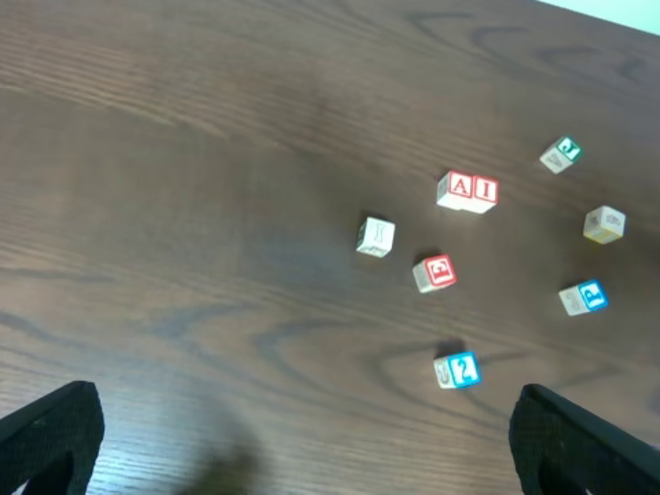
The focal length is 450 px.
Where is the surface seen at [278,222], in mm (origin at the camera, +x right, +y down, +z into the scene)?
(-56, -27, 477)

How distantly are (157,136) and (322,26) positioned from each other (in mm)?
262

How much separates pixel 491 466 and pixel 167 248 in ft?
1.278

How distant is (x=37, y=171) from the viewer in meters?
0.432

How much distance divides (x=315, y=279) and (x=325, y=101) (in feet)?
0.730

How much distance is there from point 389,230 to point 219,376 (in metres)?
0.223

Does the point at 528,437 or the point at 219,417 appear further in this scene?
the point at 219,417

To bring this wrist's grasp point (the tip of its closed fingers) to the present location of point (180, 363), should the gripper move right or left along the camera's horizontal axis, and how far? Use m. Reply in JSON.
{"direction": "left", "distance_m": 0.133}

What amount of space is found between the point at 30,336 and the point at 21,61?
0.991 ft

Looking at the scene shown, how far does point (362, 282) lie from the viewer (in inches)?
18.83

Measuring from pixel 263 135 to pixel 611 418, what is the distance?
49.1 centimetres

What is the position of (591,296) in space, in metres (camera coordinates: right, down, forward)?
(0.286, 0.053, 0.503)

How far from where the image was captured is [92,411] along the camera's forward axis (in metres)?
0.091

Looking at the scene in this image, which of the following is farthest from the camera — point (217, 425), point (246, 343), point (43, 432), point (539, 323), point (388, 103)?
point (388, 103)

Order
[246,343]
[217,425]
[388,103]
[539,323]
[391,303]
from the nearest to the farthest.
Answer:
[217,425]
[246,343]
[391,303]
[539,323]
[388,103]

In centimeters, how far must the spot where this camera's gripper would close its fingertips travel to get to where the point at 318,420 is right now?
35.4

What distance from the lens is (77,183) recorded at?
0.438 metres

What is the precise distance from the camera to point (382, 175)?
52.5 centimetres

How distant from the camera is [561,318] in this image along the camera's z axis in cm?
52.1

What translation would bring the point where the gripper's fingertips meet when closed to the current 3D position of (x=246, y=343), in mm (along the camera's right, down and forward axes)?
(-75, 59, 336)

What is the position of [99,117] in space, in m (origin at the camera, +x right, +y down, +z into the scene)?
(-0.249, -0.140, 0.465)

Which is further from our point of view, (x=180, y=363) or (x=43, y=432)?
(x=180, y=363)

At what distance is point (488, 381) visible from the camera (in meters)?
0.477

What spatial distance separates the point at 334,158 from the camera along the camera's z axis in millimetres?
517

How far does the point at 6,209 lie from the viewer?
0.414m

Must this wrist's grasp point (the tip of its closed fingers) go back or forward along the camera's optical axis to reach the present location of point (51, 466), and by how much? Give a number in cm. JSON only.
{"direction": "back", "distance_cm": 1.8}

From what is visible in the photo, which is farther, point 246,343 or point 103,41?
point 103,41
